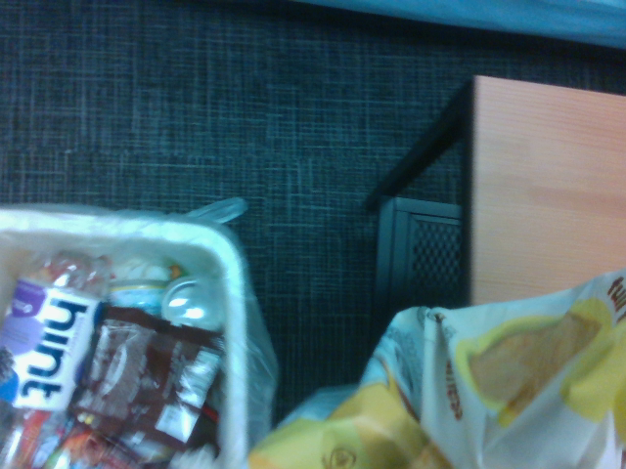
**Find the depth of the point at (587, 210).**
That's 39.9 cm.

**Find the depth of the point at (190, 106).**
That's 69.3 cm.

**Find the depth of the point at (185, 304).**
That's 52.4 cm.

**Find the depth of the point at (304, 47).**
That's 71.6 cm.

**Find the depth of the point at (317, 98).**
That's 71.2 cm.

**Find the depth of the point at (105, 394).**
That's 50.2 cm.

